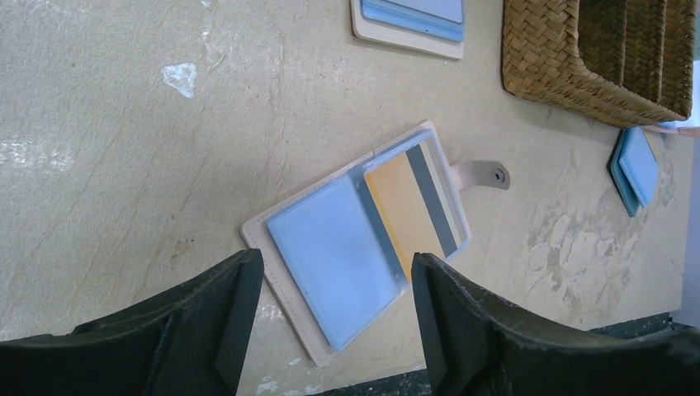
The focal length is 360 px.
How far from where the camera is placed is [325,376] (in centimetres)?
23.3

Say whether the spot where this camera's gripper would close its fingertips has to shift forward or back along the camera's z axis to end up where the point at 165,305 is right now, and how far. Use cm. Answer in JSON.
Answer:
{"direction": "back", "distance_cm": 6.3}

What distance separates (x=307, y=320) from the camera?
0.220m

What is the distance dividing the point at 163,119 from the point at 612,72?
0.353 m

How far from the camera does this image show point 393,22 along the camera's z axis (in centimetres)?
23.7

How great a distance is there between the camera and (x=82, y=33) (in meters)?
0.158

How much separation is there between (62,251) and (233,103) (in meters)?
0.106

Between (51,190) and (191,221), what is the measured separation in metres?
0.059

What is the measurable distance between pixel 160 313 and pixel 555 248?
39.0 centimetres

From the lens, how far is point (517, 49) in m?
0.296

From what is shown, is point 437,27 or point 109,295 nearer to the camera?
point 109,295

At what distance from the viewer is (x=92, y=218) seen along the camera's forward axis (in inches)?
6.42

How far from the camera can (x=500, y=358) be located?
0.206 feet

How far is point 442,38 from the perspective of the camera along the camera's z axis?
0.264 metres

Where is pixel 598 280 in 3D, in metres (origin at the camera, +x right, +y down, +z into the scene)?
(0.295, 0.098, 0.427)

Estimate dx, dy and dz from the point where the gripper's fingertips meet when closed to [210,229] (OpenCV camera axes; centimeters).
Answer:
(-7.0, -0.8, 4.2)

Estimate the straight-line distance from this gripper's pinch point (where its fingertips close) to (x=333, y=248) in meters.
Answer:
0.075

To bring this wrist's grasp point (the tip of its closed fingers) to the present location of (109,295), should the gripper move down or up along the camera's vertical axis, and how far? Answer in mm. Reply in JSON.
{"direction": "down", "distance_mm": 21}

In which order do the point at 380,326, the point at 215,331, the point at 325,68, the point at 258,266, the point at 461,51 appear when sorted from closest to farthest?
1. the point at 215,331
2. the point at 258,266
3. the point at 325,68
4. the point at 380,326
5. the point at 461,51

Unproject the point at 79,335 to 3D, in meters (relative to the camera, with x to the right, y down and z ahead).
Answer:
(-0.050, 0.025, 0.065)

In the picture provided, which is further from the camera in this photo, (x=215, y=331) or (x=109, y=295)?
(x=109, y=295)

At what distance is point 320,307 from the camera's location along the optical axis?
0.719 feet

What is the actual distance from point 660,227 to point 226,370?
648 mm

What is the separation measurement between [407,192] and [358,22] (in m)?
0.114

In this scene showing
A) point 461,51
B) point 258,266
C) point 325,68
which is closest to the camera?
point 258,266

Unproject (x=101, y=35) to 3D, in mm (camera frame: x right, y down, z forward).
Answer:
(-117, -75, 162)
